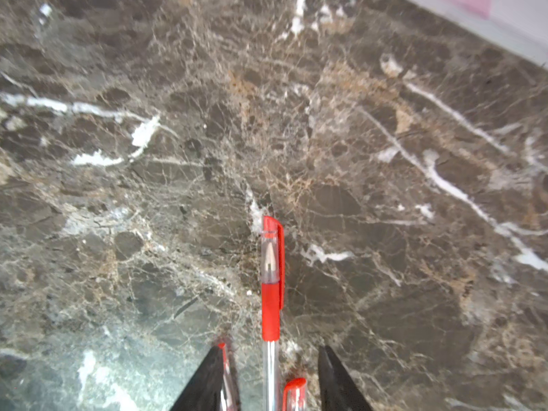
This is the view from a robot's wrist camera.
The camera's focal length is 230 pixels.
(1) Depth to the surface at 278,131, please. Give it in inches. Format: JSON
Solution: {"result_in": 5.8}
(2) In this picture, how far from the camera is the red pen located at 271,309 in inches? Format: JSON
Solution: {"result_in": 5.4}
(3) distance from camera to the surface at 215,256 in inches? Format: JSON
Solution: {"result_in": 5.5}
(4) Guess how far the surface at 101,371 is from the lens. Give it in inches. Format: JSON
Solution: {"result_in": 5.1}
